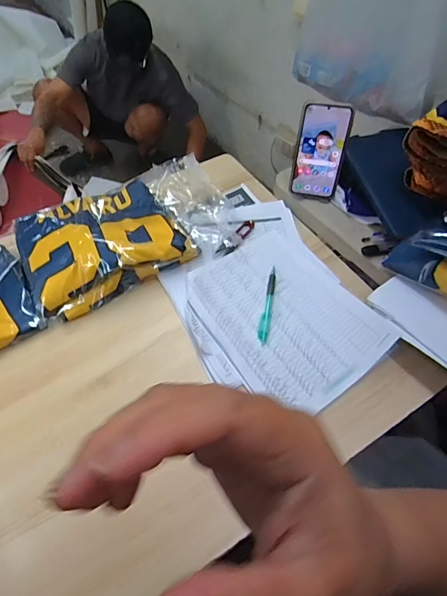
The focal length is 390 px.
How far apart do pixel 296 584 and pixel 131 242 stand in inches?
21.04

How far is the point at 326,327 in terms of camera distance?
60.7 cm

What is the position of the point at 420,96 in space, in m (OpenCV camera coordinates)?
(0.335, -0.345, 0.654)

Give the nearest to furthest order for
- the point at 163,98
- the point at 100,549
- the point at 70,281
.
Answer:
the point at 100,549, the point at 70,281, the point at 163,98

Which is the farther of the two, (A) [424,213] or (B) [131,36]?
(B) [131,36]

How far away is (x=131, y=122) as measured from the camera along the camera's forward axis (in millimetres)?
1628

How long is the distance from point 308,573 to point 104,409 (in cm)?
45.6

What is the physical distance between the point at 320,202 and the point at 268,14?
1.077 metres

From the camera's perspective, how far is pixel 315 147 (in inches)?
25.79

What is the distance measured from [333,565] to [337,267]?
59.6cm

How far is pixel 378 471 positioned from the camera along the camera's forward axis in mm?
842

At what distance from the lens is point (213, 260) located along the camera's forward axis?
0.662 metres

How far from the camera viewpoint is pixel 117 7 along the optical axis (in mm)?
1256

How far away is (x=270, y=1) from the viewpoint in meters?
1.310

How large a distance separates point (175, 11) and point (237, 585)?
2401 mm

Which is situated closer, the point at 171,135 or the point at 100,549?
the point at 100,549

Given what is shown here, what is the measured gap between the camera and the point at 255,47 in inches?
58.77

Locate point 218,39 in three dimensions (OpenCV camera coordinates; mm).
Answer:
(-21, -1210, 1716)

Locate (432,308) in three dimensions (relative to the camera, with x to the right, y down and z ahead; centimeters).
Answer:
(29.2, 1.2, 56.7)

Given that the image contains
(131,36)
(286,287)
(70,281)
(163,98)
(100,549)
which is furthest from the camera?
(163,98)

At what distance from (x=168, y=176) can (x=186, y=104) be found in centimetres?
118.2

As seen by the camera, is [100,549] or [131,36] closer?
[100,549]

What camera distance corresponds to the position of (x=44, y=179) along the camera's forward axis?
133.9cm
